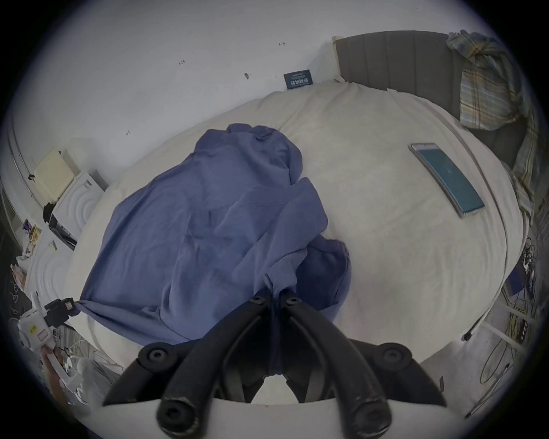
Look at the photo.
From where the picture was taken, point (209, 142) is about 0.348 metres away.
From where the picture was taken, point (360, 126) is about 0.276 metres away.
From where the picture was taken, point (344, 132) is about 0.276 metres away.
From where the picture was taken, point (189, 215) is about 0.227 metres away.
From where the picture was taken, point (247, 313) is about 0.076 metres away.
From where the picture was taken, point (249, 93) is about 0.831 metres away.
Point (330, 158) appears at a camera distance of 0.240 metres.
